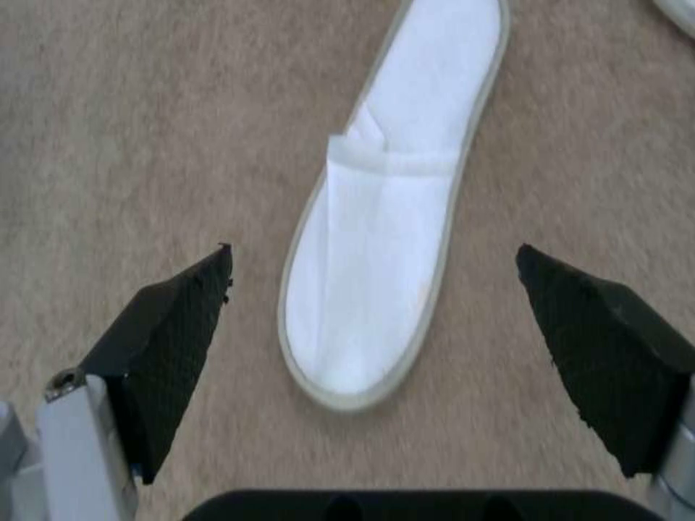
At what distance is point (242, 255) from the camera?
0.30 m

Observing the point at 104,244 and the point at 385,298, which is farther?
the point at 104,244

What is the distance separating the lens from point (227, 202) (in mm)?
306

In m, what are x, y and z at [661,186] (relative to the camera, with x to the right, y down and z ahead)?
(0.221, -0.039, 0.248)

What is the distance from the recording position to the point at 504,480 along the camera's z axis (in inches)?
9.25

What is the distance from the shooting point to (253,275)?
291 mm

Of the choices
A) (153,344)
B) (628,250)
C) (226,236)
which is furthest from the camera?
(226,236)

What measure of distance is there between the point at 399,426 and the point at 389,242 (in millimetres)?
100

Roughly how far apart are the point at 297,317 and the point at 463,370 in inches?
4.89

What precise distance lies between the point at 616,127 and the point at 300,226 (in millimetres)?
244

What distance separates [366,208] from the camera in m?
0.26

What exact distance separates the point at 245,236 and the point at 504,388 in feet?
0.72

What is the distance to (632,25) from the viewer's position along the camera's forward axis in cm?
26.8

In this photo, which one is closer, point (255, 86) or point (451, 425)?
point (451, 425)

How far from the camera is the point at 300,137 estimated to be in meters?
0.30

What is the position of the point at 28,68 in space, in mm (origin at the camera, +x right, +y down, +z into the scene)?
(-346, -154, 374)

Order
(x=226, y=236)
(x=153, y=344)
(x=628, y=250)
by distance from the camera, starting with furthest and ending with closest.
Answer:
(x=226, y=236), (x=628, y=250), (x=153, y=344)

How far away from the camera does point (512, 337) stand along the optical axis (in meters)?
0.25

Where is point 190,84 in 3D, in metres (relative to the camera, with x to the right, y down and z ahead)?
(-0.153, -0.125, 0.332)

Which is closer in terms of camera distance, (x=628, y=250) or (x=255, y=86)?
(x=628, y=250)

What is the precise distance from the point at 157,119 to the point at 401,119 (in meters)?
0.23

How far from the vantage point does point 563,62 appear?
273 mm

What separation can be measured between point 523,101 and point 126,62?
375 mm
